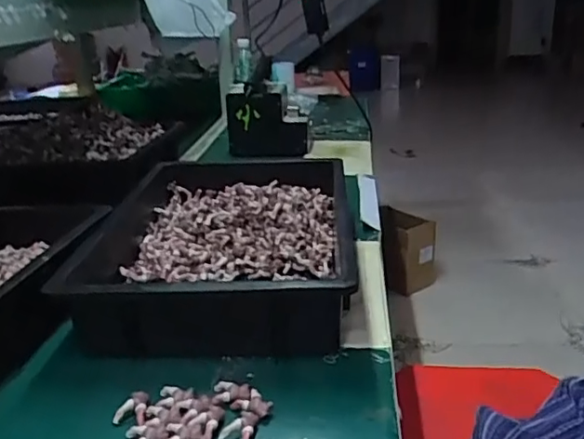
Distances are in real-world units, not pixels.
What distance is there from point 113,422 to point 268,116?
844 millimetres

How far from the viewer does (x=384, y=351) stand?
591mm

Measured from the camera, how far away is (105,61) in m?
1.875

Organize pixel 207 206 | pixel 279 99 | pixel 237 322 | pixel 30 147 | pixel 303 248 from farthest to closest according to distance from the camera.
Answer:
pixel 279 99 > pixel 30 147 > pixel 207 206 > pixel 303 248 > pixel 237 322

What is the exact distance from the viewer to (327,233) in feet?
2.602

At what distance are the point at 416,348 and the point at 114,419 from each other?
1.422 m

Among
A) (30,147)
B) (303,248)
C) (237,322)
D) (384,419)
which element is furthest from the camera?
(30,147)

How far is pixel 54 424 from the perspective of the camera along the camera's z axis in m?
0.504

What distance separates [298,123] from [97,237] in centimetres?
66.7

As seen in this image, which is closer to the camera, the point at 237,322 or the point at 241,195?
the point at 237,322

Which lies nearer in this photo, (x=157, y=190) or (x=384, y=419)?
(x=384, y=419)

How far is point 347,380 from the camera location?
549 mm

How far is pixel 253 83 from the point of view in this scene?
1.270m

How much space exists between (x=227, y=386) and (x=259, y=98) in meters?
0.793

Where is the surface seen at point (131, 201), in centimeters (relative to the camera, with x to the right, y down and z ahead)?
(-25.0, -2.8, 88.0)

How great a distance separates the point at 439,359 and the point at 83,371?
1.424 meters

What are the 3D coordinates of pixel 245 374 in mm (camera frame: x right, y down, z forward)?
(-47, 155, 565)

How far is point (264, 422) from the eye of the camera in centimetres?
49.6

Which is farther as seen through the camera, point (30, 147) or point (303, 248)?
point (30, 147)

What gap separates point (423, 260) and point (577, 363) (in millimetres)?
673

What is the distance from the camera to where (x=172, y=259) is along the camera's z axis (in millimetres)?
710

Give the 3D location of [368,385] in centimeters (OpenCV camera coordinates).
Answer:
(7.3, 15.9, 54.1)

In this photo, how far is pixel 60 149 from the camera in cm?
101.4
